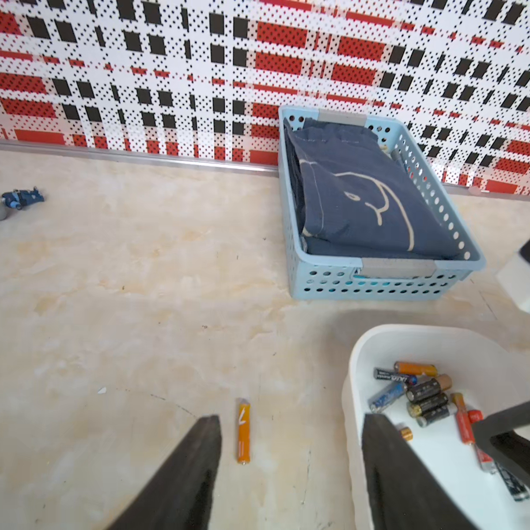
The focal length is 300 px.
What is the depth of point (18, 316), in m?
0.289
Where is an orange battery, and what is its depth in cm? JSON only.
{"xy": [243, 451], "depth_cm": 24.4}
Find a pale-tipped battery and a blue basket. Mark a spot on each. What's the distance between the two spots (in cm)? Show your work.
Pale-tipped battery: pixel (396, 389), depth ≈ 29.7 cm
Blue basket: pixel (322, 277), depth ≈ 31.6 cm
Difference across the image ≈ 12.6 cm
Depth difference = 31.6 - 29.7 = 1.9 cm
Total distance = sqrt(difference across the image^2 + depth difference^2) = sqrt(12.6^2 + 1.9^2) = 12.7 cm
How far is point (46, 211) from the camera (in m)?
0.372
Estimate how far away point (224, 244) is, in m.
0.388
